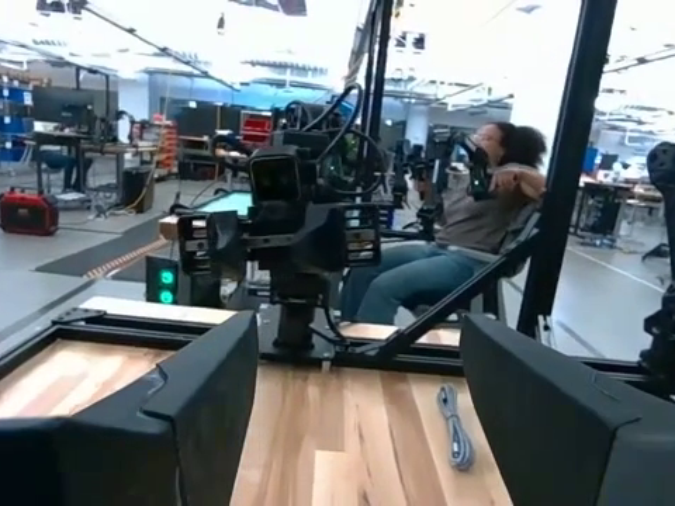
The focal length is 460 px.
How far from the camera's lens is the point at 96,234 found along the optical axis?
14.732ft

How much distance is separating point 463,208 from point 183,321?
50.82 inches

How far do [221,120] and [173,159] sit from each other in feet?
2.550

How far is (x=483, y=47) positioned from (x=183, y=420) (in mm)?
5364

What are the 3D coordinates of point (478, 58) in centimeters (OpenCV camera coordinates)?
(147.2, -203.2, 476.7)

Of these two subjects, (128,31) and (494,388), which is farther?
(128,31)

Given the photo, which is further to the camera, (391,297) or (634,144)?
(634,144)

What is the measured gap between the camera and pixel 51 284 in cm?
309.2

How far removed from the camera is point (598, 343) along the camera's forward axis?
2.822 m

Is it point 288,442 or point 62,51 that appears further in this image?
point 62,51

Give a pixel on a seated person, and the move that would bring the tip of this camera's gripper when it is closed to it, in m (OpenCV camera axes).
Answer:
(468,226), offset (0.501, -0.121, 1.667)

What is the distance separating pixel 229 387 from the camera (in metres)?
0.080

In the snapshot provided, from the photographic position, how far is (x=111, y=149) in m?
5.162

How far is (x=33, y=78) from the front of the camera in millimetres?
5158

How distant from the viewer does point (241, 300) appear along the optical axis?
2.385 m

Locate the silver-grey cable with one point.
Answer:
[454,427]

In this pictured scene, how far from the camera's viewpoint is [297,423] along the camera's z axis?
548 mm

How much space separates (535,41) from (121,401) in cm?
526.7

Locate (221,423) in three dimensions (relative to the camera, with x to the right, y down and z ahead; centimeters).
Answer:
(-2.0, 2.9, 7.6)
